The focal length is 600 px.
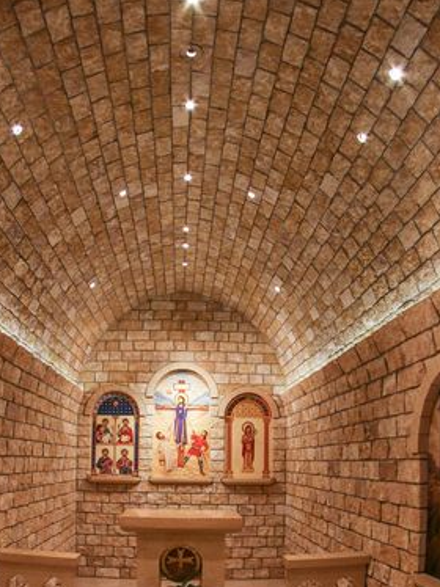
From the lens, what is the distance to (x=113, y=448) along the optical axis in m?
12.2

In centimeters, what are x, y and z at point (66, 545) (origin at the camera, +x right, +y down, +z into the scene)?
(-291, 478, 1082)

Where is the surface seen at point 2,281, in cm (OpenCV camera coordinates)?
(-250, -13, 683)

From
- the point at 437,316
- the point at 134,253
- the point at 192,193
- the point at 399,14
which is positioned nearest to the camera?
the point at 399,14

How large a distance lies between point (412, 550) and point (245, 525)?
6795 millimetres

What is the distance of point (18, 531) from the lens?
7.54 metres

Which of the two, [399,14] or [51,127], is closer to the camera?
[399,14]

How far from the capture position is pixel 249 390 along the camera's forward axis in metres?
12.6

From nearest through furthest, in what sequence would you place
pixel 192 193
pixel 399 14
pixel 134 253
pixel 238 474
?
pixel 399 14, pixel 192 193, pixel 134 253, pixel 238 474

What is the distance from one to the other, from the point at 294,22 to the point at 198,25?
0.86 metres

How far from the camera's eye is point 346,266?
7396mm

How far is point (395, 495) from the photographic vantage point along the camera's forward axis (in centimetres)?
614

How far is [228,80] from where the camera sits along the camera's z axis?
6.22 meters

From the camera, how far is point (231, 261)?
34.7 ft

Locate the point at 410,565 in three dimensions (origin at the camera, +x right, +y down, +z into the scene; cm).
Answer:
(182, 259, 557)

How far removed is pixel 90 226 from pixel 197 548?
484 centimetres

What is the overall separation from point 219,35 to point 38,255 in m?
3.46

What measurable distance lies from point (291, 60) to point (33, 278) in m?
4.14

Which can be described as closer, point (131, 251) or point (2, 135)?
point (2, 135)

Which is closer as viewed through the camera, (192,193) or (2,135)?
(2,135)

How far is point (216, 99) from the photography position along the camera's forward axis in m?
6.54

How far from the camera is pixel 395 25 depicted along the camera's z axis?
4.64 meters

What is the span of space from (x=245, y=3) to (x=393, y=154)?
176 cm
